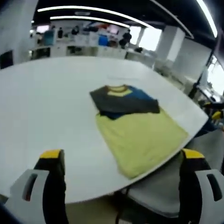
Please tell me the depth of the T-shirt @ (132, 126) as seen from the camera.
0.360 m
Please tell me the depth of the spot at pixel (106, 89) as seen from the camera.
0.513 m
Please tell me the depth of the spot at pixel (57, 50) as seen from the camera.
1.666 m
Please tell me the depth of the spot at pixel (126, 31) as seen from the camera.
4.113 m
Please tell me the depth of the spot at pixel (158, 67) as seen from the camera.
3.103 m
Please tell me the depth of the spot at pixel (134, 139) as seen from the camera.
0.317 m
